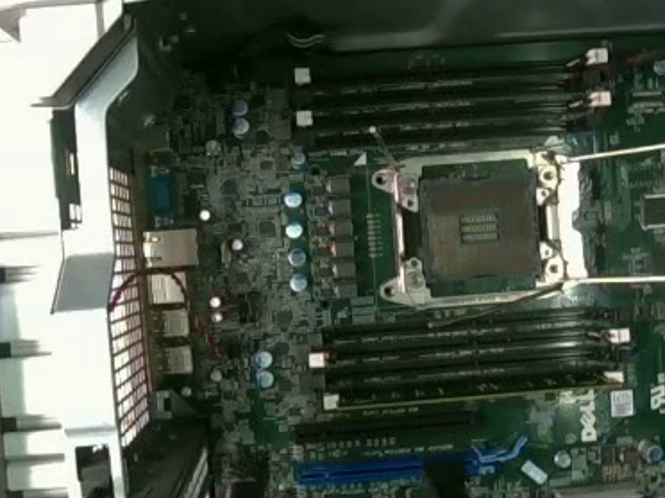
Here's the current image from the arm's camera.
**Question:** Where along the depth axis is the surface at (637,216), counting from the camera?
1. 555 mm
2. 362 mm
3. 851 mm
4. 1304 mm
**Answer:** 2

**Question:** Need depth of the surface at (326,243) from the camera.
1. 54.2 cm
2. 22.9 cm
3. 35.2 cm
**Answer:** 3

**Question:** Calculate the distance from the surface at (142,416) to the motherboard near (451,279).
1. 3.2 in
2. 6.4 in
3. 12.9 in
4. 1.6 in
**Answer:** 2

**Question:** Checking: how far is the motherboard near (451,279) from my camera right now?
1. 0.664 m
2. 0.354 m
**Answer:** 2

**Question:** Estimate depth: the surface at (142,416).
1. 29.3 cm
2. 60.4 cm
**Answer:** 1

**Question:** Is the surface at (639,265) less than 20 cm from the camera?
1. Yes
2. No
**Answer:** 2

